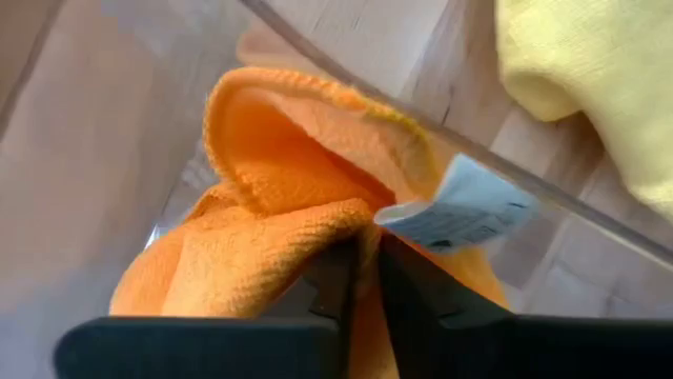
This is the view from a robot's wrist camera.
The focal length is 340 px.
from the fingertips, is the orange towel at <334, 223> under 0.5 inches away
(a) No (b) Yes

a

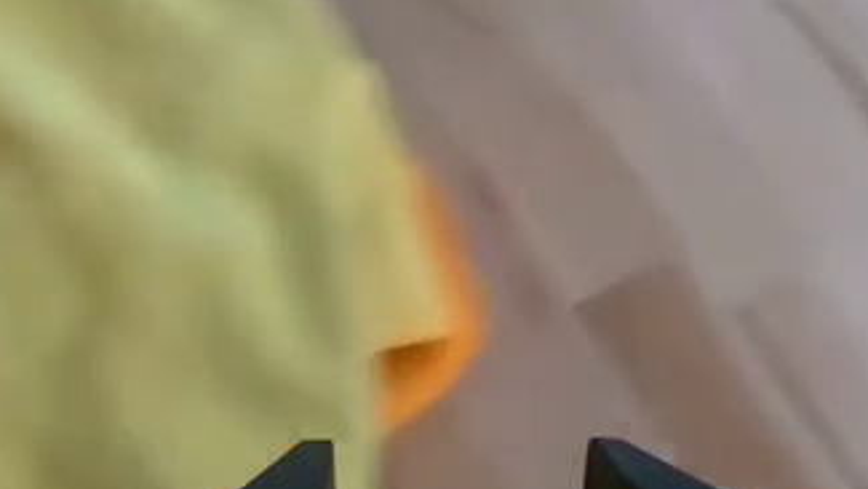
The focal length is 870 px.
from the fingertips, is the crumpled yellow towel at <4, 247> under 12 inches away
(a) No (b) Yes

b

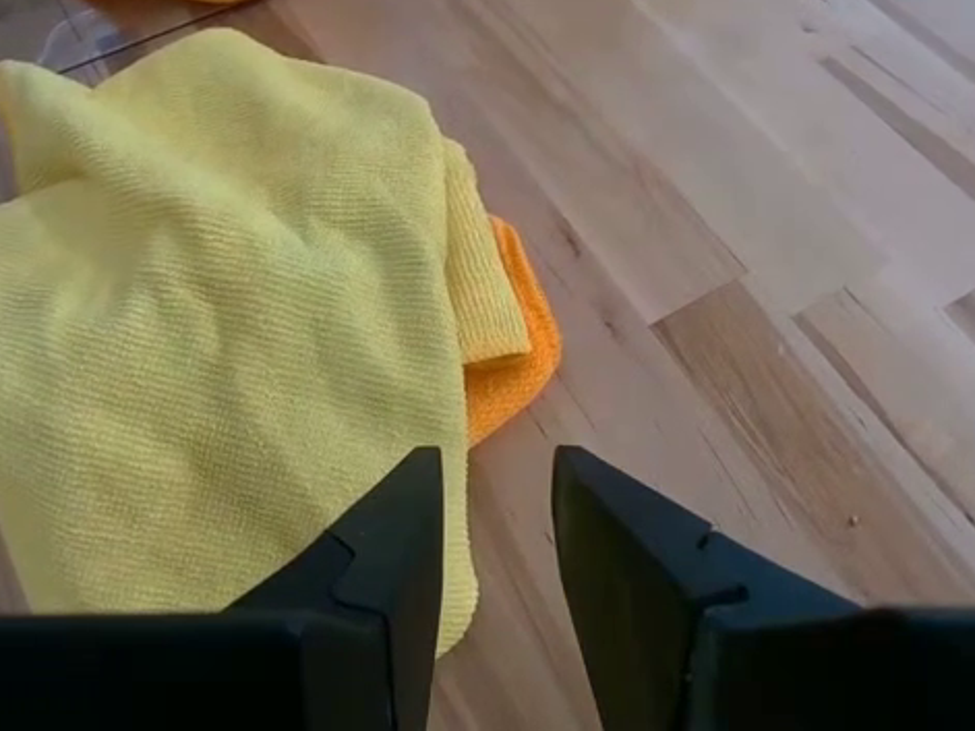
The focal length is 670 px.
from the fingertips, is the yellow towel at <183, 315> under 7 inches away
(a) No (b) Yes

b

